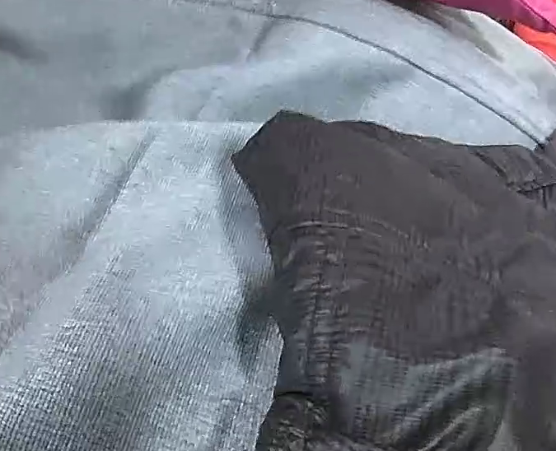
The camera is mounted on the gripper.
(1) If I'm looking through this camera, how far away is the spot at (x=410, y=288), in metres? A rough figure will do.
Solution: 0.15 metres.
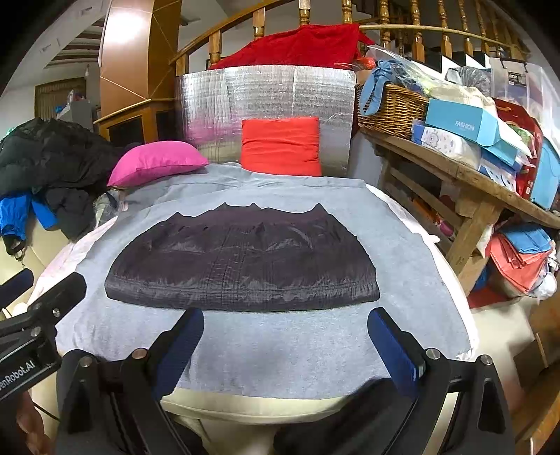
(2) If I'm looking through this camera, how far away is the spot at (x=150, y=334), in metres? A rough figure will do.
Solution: 0.31 metres.
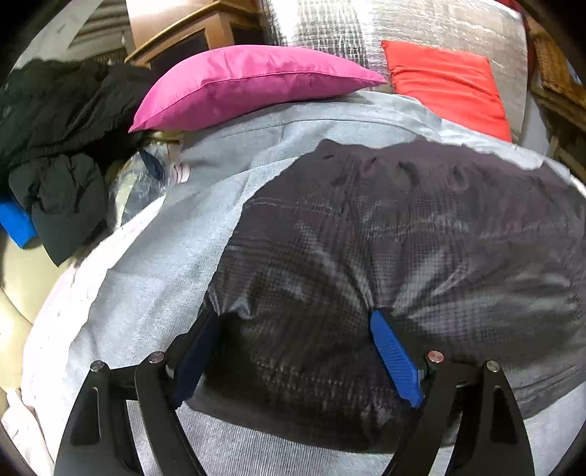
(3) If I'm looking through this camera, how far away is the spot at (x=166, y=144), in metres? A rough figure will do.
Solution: 0.36 metres.
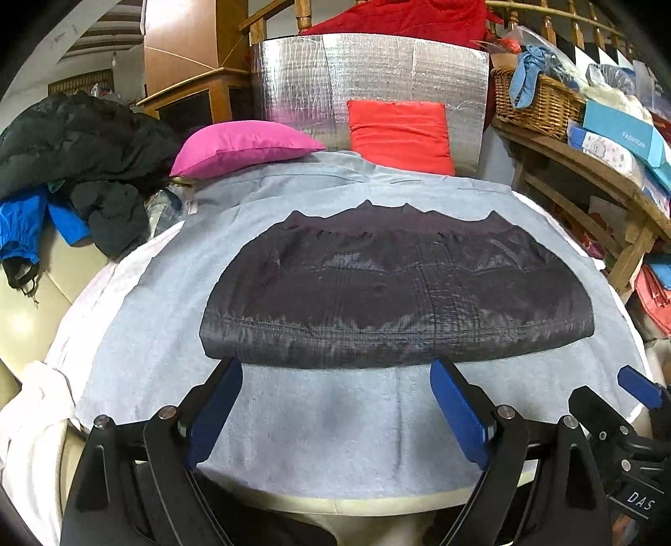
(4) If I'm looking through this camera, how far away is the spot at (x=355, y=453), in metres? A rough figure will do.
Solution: 0.21 metres.
